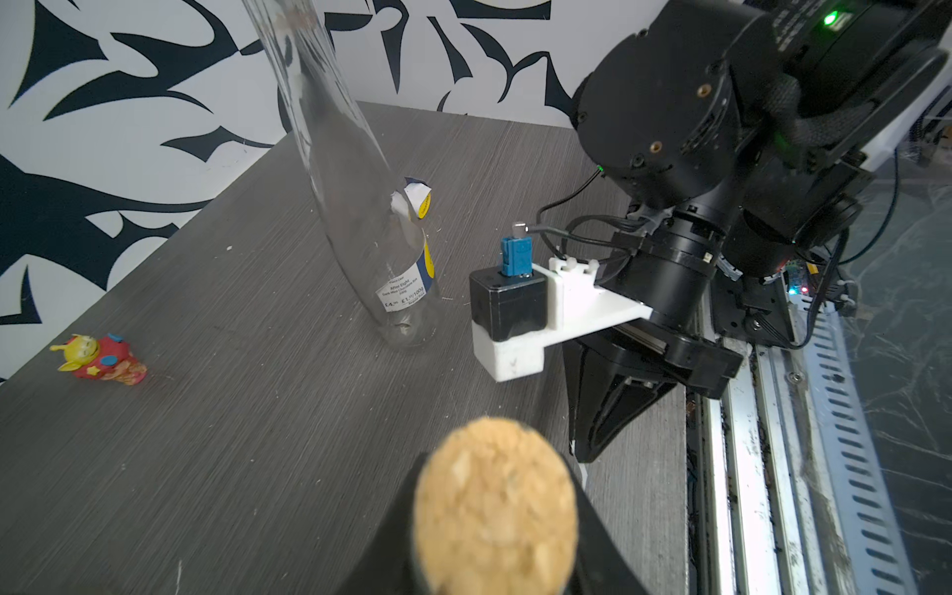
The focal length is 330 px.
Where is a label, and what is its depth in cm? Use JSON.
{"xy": [404, 290], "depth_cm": 28.4}
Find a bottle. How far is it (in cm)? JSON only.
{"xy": [368, 215], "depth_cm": 23.5}
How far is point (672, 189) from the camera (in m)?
0.142
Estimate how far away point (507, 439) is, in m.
0.067
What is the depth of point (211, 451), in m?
0.316
